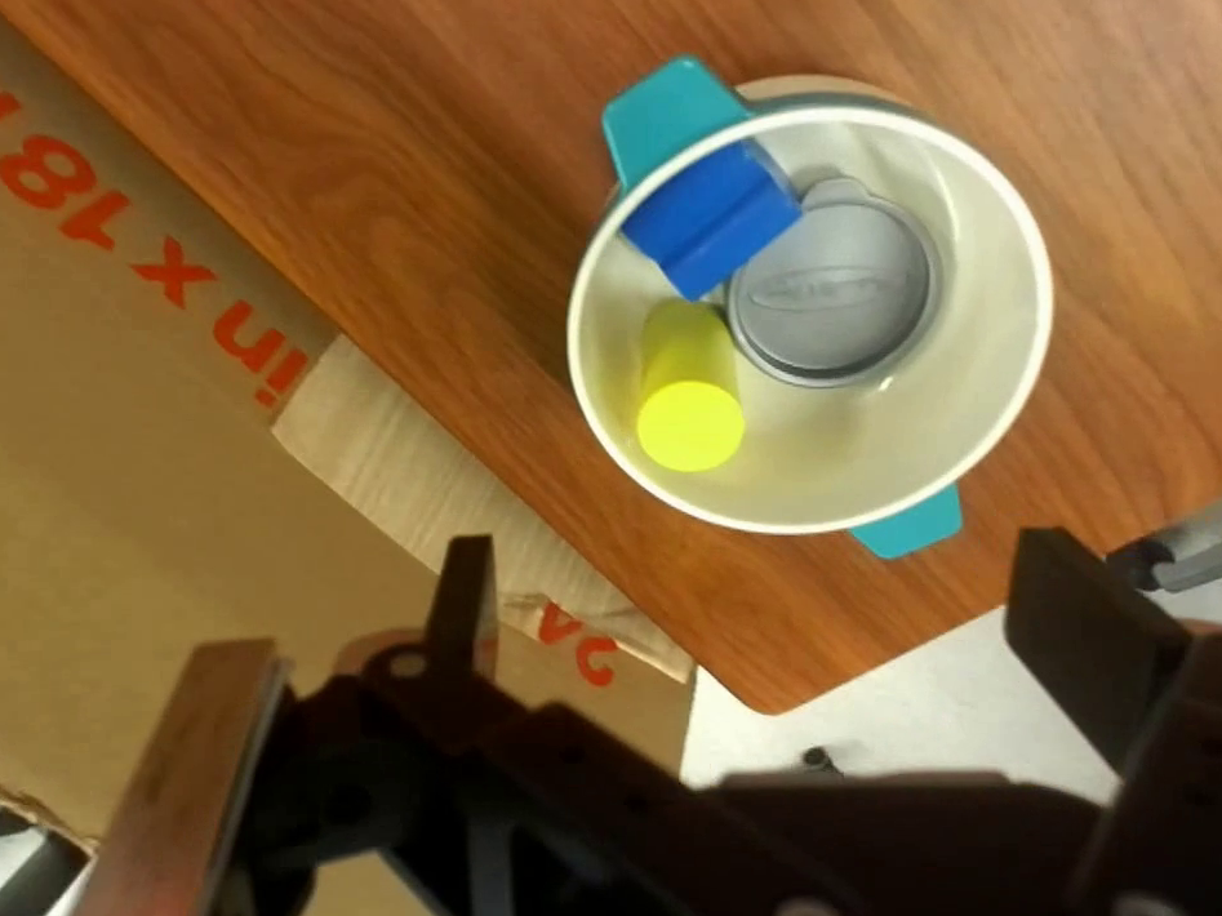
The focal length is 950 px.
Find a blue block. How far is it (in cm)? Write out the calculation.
Position in the image: (720, 210)
Edge pixels: (657, 263), (774, 165)
Size in pixels = √((774 - 657)² + (263 - 165)²) = 153 px
Physical size ≈ 4.1 cm
Distance = focal length × physical size / size in pixels = 950 × 4.1 / 153 = 25.5 cm
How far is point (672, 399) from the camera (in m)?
0.26
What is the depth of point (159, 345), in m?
0.31
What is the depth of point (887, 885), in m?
0.08
